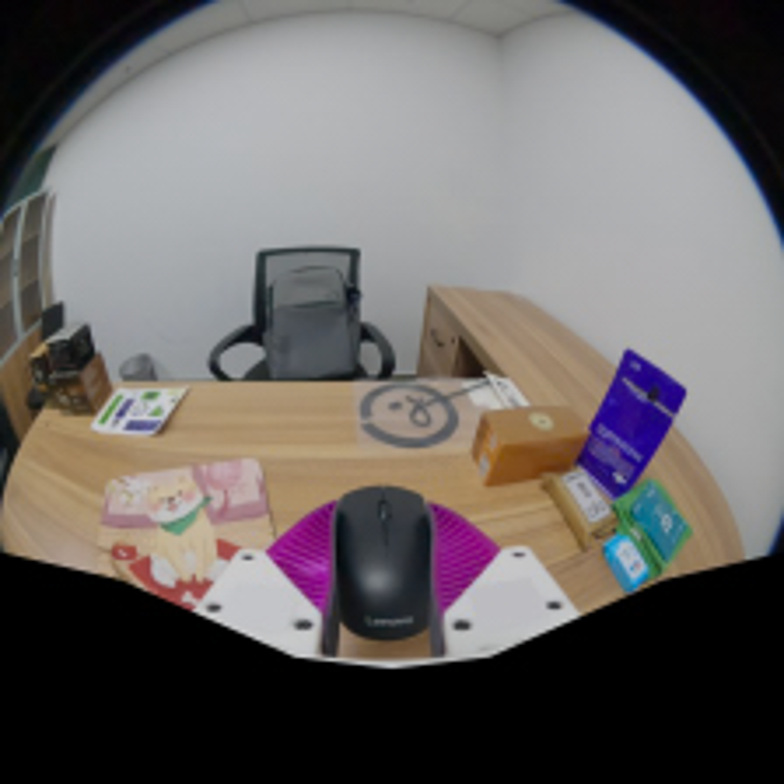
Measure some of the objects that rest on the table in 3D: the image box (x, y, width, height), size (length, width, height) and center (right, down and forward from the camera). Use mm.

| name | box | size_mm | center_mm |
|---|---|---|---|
| brown cardboard box | [542, 469, 74, 81] | [118, 71, 34] | [245, 151, 323] |

